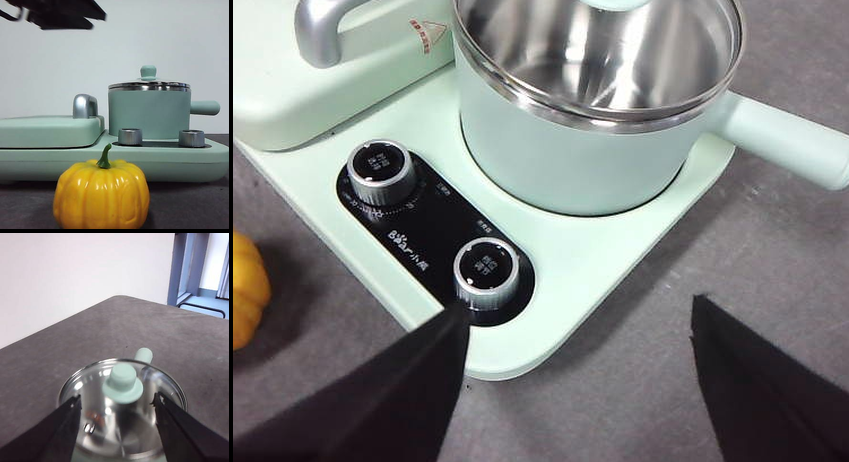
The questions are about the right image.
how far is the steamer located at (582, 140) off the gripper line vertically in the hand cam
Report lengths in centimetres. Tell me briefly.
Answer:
0.8 cm up relative to the gripper axis.
